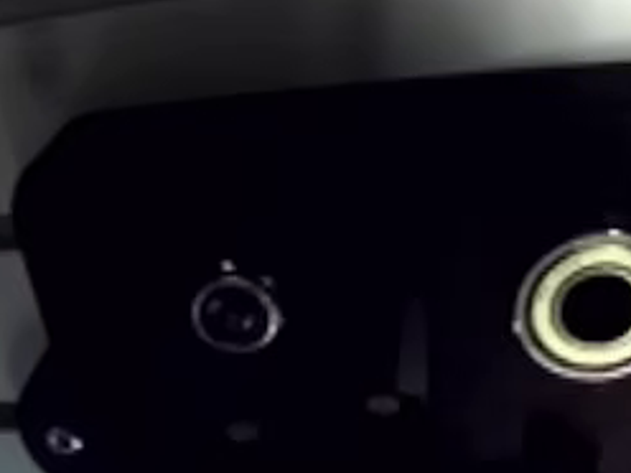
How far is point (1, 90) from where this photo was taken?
0.637 feet

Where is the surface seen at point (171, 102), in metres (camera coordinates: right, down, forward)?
(-0.029, -0.026, 0.192)

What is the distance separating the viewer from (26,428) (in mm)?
224

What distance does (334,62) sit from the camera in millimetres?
184

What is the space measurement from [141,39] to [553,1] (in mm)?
79

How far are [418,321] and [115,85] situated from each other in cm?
7.7

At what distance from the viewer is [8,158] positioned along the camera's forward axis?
201mm

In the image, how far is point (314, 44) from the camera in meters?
0.18

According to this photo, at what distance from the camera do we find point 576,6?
0.17 metres

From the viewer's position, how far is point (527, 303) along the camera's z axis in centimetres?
18.7

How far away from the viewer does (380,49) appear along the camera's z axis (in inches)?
7.15

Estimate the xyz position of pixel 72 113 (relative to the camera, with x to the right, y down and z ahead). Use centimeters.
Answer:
(-5.0, -2.5, 19.5)

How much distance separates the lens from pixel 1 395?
0.23 meters

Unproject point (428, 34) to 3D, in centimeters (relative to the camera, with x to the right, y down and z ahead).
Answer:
(2.1, -3.8, 17.9)

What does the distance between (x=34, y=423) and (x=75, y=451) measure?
0.46 inches
